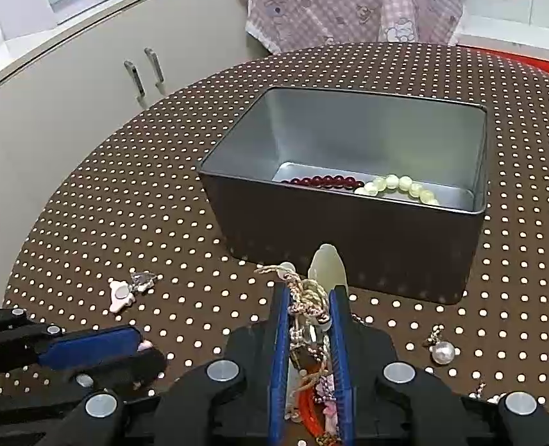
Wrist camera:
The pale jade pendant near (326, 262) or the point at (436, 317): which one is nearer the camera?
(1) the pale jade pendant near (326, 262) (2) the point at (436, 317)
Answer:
1
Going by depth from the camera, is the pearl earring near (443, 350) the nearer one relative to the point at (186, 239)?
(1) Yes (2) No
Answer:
1
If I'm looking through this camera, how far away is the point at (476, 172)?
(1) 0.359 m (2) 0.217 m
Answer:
2
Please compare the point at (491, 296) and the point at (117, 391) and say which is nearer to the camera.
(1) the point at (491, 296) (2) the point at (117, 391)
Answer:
2
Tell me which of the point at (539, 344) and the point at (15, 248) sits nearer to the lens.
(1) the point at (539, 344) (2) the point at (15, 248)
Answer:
1
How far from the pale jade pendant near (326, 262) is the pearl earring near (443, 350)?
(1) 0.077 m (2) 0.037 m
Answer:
1
